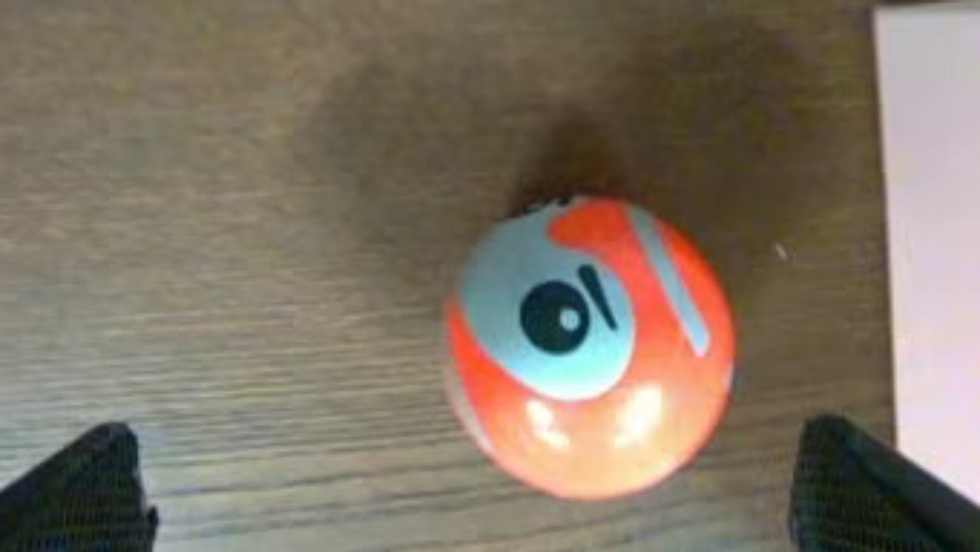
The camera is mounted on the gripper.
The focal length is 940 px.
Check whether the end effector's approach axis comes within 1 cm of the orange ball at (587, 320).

no

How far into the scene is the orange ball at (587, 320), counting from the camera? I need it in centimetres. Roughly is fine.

17

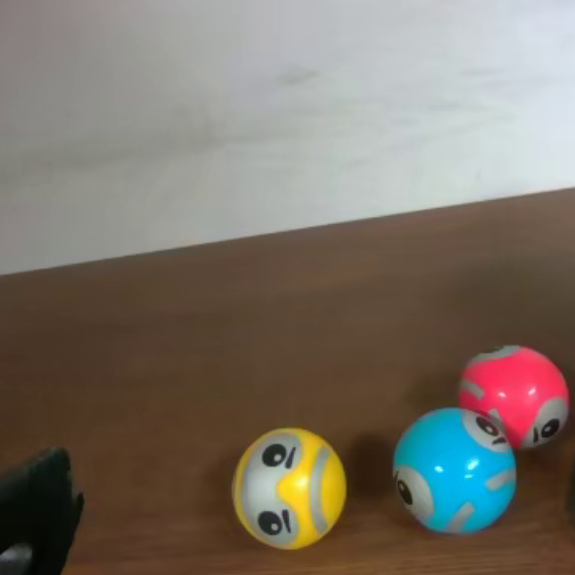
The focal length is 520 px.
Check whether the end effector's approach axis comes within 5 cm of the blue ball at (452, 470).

no

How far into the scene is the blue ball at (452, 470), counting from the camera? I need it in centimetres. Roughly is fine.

23

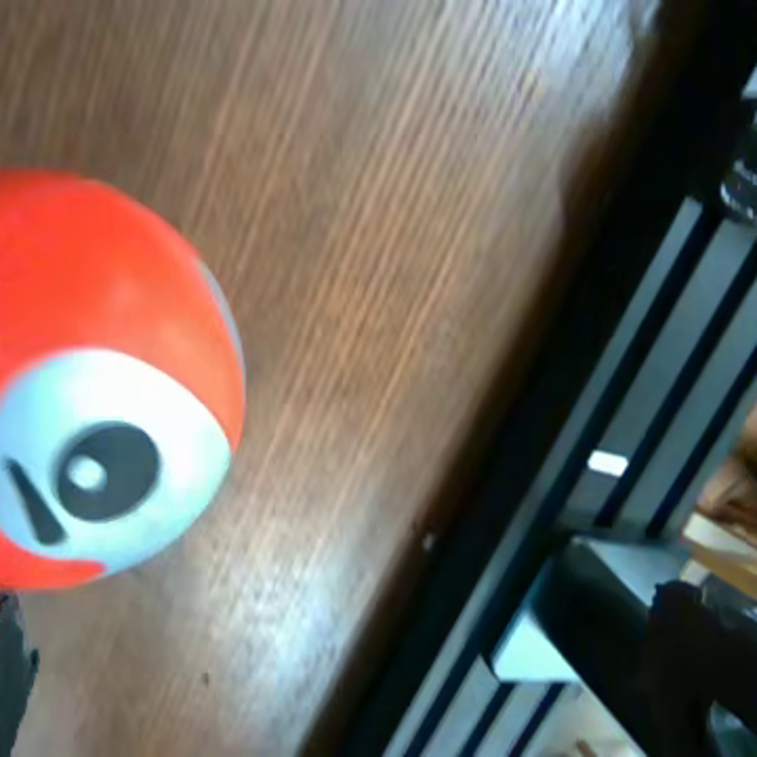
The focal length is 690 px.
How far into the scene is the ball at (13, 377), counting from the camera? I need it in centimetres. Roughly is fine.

7

